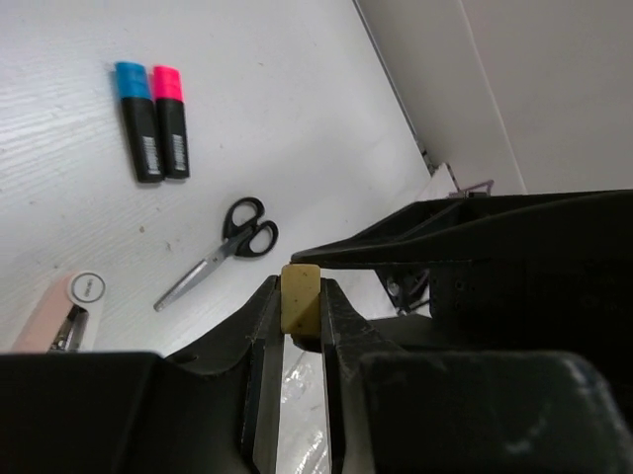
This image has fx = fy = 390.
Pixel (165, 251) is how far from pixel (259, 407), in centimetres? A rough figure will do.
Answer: Close to 29 cm.
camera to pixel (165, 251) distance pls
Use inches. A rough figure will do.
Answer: About 13 in from the camera.
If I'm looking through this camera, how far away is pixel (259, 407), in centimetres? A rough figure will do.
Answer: Roughly 8 cm from the viewpoint.
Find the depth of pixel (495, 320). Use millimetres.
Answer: Somewhere near 165 mm.
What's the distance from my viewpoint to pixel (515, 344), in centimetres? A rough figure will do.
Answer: 14 cm or so.
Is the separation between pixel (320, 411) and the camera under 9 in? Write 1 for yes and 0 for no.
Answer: 0
